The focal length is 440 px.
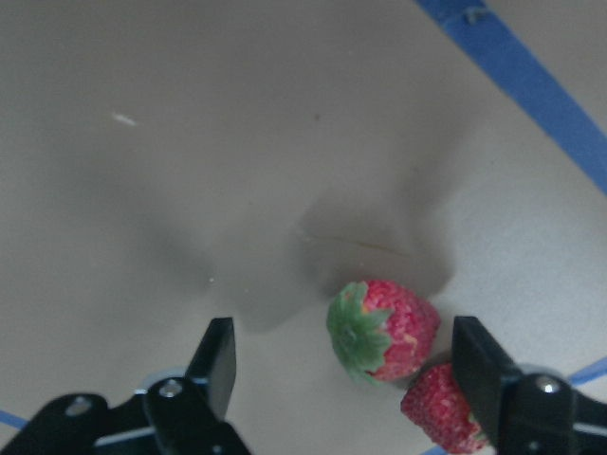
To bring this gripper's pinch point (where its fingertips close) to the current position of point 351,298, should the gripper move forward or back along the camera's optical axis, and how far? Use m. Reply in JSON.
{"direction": "back", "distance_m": 0.026}

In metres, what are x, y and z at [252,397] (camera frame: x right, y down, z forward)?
(-0.024, 0.071, 0.183)

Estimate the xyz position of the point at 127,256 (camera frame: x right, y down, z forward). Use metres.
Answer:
(-0.059, 0.010, 0.142)

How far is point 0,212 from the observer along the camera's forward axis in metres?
0.133

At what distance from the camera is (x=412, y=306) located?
0.426ft

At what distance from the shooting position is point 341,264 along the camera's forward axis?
0.142m

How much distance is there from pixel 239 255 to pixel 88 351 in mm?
78

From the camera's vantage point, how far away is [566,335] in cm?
15.9

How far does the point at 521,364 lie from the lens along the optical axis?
0.167 m

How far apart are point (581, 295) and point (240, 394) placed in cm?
13.3

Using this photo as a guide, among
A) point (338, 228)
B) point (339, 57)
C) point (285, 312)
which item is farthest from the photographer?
point (285, 312)

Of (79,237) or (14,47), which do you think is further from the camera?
(79,237)

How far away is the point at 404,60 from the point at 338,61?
1.6 cm

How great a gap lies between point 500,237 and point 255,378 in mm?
106

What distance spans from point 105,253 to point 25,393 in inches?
3.70

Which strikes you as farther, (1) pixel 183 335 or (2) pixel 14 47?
(1) pixel 183 335

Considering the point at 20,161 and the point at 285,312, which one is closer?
the point at 20,161

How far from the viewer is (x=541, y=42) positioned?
0.103 meters

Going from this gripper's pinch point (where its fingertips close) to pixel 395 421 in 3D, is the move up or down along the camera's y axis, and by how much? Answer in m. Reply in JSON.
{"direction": "down", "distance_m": 0.046}

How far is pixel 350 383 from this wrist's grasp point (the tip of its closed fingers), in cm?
3.1

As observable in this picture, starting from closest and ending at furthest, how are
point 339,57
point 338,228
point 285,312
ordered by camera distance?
1. point 339,57
2. point 338,228
3. point 285,312

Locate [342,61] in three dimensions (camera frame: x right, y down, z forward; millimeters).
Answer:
(8, -40, 106)

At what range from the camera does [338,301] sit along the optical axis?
138 millimetres

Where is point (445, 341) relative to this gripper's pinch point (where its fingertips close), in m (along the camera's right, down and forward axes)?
(0.037, 0.003, 0.002)

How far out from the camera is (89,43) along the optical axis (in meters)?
0.105

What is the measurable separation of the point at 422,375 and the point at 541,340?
0.045m

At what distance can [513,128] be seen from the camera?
0.115m
